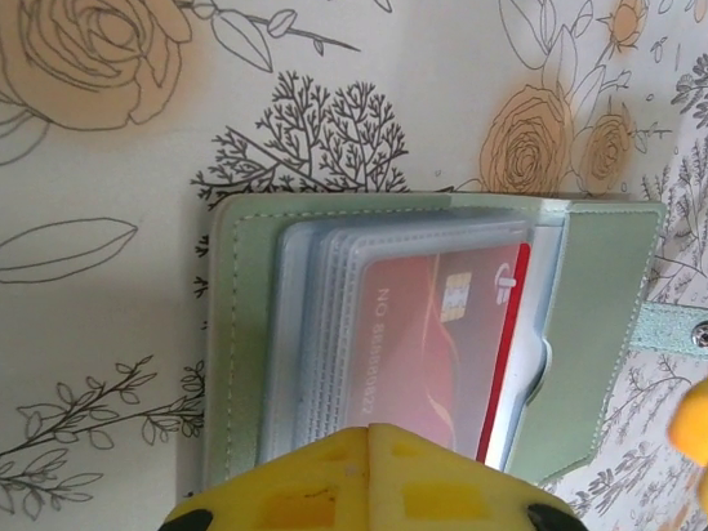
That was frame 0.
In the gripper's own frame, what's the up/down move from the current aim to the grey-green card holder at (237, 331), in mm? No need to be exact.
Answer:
21 mm up.
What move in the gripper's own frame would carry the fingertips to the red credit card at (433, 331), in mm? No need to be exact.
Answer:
14 mm to the right / 12 mm up / 22 mm forward.
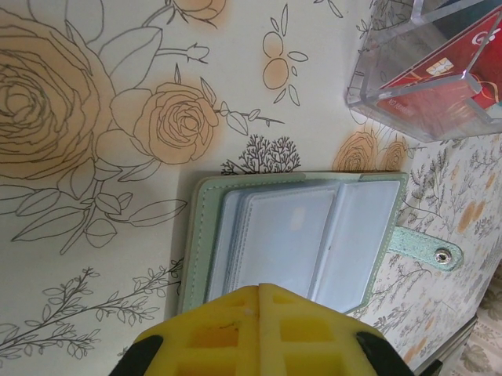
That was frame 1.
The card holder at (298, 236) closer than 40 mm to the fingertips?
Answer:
No.
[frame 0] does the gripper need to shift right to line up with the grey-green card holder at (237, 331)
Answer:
No.
